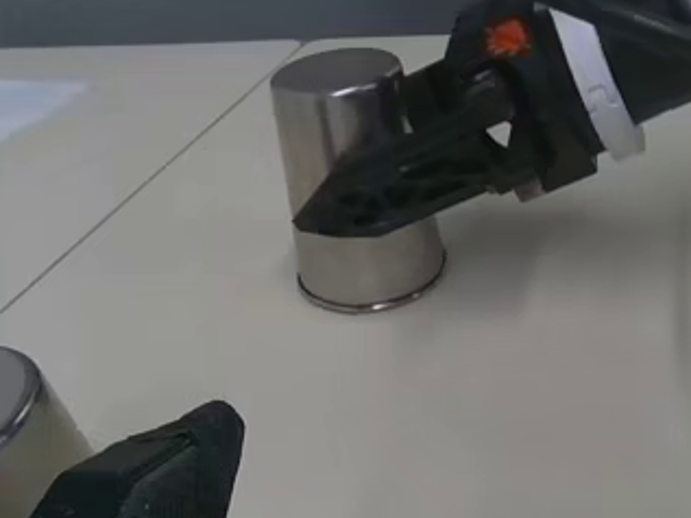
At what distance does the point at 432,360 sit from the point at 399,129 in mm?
81

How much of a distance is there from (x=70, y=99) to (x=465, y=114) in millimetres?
389

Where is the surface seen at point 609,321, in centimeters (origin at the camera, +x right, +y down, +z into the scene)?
(8.8, 2.0, 27.9)

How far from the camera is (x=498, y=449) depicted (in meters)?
0.243

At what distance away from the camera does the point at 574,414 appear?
24.8 cm

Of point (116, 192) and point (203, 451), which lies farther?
point (116, 192)

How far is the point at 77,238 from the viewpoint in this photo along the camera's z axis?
41.3cm

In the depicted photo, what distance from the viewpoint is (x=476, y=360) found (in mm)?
277

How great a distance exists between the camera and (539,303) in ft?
0.964

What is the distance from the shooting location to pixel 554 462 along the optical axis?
0.234m

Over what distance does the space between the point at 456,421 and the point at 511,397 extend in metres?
0.019

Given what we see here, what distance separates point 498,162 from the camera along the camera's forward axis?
27.8 cm

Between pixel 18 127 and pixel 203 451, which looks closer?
pixel 203 451

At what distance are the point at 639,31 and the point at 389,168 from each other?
9.6 centimetres

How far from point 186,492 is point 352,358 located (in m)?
0.205

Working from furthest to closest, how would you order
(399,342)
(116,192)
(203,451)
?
(116,192) > (399,342) > (203,451)

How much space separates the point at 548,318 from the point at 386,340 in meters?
0.055

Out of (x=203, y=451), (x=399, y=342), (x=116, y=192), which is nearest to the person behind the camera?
(x=203, y=451)

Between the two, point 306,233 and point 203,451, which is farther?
point 306,233

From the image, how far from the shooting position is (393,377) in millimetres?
278

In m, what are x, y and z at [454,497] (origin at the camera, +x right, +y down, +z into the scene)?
(0.030, 0.066, 0.231)

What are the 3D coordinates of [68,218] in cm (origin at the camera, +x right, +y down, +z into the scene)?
(-13.0, -1.8, 43.4)

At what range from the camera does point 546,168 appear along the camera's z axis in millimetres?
278
